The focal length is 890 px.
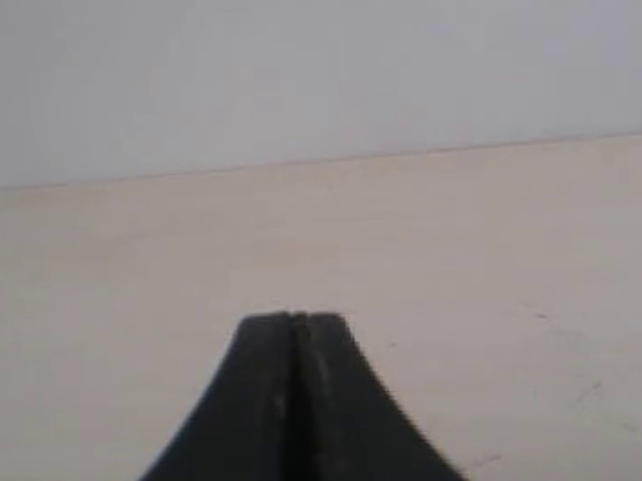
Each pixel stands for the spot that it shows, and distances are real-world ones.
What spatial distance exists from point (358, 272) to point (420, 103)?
0.598ft

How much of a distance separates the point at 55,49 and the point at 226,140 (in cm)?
14.9

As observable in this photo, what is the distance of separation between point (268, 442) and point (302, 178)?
0.608m

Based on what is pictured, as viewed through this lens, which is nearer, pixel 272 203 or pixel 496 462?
pixel 496 462

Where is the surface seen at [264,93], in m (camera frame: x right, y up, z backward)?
(-0.043, 0.113, -0.677)

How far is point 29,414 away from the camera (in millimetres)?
472

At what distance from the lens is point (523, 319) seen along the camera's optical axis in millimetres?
503

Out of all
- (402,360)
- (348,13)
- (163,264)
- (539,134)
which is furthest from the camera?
(539,134)

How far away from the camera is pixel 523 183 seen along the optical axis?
2.111 ft

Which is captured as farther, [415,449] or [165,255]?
[165,255]

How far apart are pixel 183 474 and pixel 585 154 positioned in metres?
0.635

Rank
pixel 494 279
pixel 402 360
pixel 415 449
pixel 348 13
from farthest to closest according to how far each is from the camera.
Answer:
pixel 348 13 → pixel 494 279 → pixel 402 360 → pixel 415 449

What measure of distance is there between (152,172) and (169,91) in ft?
0.250

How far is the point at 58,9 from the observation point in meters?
0.635

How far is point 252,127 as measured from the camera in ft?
2.275

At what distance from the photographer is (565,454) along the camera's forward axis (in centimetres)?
41.4

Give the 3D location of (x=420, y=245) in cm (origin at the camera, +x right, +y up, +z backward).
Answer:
(6.4, -0.2, -58.3)

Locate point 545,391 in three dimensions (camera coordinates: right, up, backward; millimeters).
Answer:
(109, -72, -452)

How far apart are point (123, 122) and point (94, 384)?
266mm

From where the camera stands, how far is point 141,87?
26.49 inches

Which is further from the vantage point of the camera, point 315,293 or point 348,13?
point 348,13

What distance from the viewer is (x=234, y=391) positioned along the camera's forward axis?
0.096 meters

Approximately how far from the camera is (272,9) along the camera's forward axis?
63.8 cm
